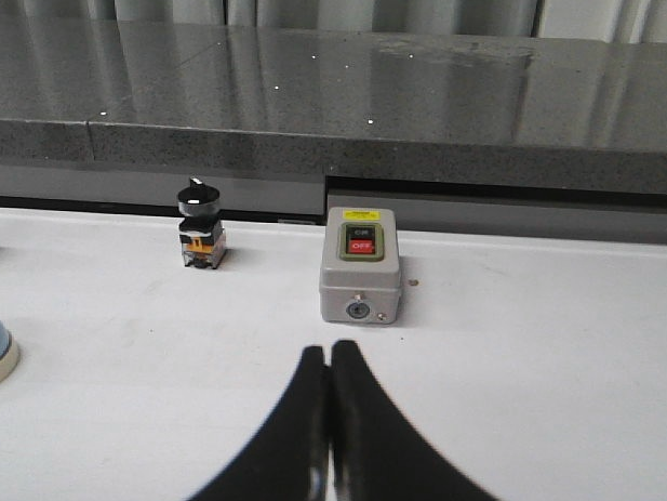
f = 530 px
[request] How far is it from the surface at [25, 156] over to the surface at [601, 161] in cm? Reply in plain English.
[reply] About 53.0 cm.
[request] Is the surface at [503, 397] at a shallower depth than the surface at [214, 23]?
[reply] yes
[request] Along the viewing direction, how far away is the surface at [25, 156] in cm? Reply in plain English.
[reply] It's 50.9 cm away.
[request] How much distance lies between the surface at [214, 23] and the surface at [28, 379], point to point in cm? Reply in plain English.
[reply] I'd say 85.7 cm.
[request] Looking at this photo, what's the depth of the surface at [120, 447] in cm? Reply in plain English.
[reply] 30.3 cm.
[request] Which of the surface at [601, 161] or the surface at [479, 48] is the shorter distance from the camera? Reply in plain English.
[reply] The surface at [601, 161] is in front.
